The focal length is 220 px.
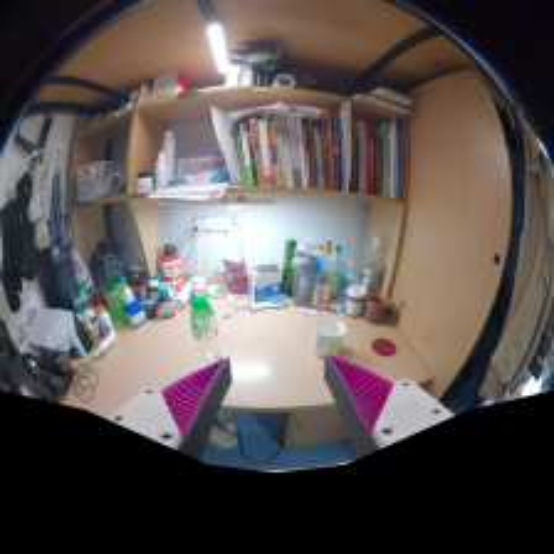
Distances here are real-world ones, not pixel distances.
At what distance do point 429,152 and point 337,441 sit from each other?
1445mm

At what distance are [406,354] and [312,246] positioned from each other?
0.69 metres

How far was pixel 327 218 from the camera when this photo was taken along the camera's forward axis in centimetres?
105.0

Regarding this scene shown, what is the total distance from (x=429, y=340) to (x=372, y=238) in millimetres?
540

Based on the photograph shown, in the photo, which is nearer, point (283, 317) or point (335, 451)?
point (283, 317)

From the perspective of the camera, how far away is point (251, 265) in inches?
43.80

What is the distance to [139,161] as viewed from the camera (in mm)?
585

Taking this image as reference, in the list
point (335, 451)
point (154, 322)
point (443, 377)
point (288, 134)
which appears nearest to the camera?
point (443, 377)

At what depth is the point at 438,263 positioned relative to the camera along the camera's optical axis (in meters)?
0.52

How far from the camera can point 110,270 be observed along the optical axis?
71.4 centimetres

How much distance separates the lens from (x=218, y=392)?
120mm

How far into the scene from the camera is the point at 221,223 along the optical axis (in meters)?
1.01

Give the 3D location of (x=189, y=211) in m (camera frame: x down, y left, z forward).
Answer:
(-0.316, 0.431, 0.968)

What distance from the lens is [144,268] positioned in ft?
2.72

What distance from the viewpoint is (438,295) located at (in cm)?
52.0

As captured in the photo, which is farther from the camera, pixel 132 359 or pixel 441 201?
pixel 132 359

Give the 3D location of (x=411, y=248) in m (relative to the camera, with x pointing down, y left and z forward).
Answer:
(-0.098, -0.479, 0.660)

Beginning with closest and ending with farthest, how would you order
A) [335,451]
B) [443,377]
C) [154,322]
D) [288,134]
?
[443,377]
[288,134]
[154,322]
[335,451]

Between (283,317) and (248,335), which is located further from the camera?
(283,317)

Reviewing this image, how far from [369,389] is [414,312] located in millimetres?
697

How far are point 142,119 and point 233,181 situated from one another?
1.521 feet

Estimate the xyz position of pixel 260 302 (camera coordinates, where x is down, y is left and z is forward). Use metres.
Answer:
(0.111, 0.067, 0.890)

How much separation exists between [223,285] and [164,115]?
79.4cm
